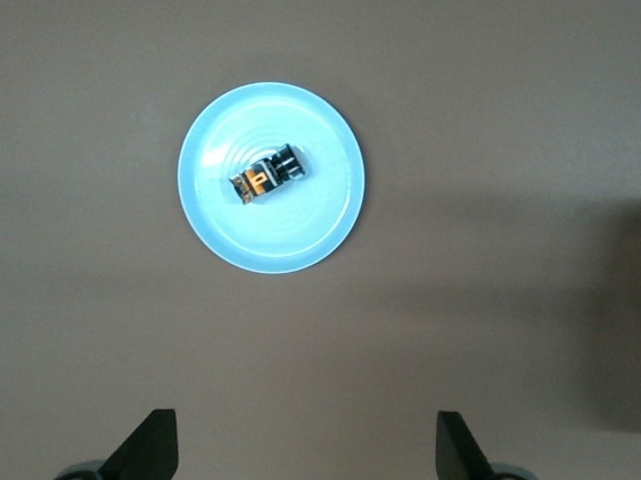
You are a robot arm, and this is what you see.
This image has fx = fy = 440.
### Would the blue plate make it through a 5 inches-wide passage? Return a boolean.
False

### How far is the blue plate from where the picture was taken? Reply in plain English.
Depth: 17.9 inches.

